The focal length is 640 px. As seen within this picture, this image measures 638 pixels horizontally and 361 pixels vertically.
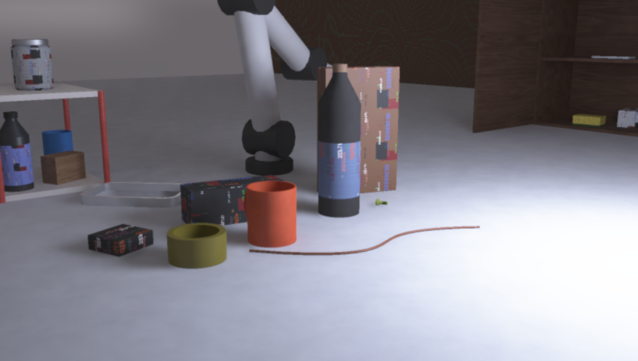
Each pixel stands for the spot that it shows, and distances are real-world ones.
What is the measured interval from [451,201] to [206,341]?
0.81 meters

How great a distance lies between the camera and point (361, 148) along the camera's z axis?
1493 millimetres

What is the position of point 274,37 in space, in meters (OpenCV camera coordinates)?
(-0.120, -0.389, 1.736)

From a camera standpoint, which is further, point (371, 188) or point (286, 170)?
point (286, 170)

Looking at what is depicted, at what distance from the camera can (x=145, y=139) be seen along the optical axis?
2317mm

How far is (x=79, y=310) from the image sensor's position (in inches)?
34.05

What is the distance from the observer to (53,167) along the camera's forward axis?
5.037 ft

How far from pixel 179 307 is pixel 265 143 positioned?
87.0 centimetres

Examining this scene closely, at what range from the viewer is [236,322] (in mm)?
831

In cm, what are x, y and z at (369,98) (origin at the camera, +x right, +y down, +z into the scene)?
(11.8, -18.9, 147.5)

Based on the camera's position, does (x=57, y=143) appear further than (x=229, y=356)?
Yes

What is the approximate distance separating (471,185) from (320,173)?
47.7 cm

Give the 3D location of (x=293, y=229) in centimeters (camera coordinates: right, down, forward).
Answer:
(-4.5, 8.7, 114.4)

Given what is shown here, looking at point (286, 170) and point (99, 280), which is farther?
point (286, 170)

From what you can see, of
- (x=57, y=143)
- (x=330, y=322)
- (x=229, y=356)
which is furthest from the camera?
(x=57, y=143)

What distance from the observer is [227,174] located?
5.650 ft

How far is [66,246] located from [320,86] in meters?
0.65

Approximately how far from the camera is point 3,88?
5.226 ft

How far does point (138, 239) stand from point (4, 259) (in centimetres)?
21.9

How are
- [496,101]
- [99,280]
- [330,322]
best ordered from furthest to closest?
1. [496,101]
2. [99,280]
3. [330,322]

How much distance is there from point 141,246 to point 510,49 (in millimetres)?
1875

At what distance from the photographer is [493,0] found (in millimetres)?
2394

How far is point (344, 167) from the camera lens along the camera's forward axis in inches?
50.81
